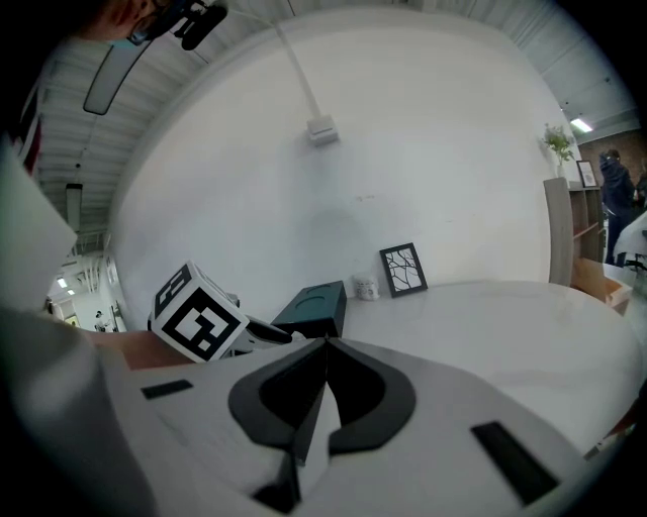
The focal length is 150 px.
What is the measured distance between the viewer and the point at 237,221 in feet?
1.811

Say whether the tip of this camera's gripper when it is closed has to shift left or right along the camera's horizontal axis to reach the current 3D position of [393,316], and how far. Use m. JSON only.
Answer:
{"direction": "right", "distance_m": 0.173}

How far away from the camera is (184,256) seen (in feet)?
2.126

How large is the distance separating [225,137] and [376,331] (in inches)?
36.18

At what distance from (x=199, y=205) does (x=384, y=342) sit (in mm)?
882

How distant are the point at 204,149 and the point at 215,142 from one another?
0.264 feet

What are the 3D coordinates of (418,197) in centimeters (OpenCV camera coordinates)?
(29.4, -20.1, 42.2)

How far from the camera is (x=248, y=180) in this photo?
0.515 meters

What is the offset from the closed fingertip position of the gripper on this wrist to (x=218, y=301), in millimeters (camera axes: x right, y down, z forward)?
(-87, -17, 10)

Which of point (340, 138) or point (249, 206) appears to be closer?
point (340, 138)

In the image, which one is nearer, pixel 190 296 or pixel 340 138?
pixel 190 296

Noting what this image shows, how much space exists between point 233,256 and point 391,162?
2.265 feet

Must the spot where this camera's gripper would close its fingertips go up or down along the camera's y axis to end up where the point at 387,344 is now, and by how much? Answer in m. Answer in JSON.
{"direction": "down", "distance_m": 0.108}

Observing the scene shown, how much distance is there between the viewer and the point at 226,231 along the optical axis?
569 millimetres

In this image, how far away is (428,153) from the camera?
38.7 cm

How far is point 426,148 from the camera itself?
0.385 m

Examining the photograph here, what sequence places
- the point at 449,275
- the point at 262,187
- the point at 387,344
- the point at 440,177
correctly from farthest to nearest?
the point at 262,187, the point at 449,275, the point at 440,177, the point at 387,344

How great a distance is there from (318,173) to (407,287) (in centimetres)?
45.9

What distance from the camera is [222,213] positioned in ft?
1.834

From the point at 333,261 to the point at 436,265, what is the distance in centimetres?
34.9

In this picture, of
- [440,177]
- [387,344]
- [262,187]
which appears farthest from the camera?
[262,187]

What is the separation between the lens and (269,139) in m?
0.472

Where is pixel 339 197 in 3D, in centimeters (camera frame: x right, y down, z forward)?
(4.4, -20.4, 46.9)

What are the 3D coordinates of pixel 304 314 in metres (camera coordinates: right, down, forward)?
(-0.046, 0.122, 0.331)

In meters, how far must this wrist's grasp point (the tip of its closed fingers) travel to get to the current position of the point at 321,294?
0.328

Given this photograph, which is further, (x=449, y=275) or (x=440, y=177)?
(x=449, y=275)

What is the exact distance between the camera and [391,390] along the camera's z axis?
0.046 m
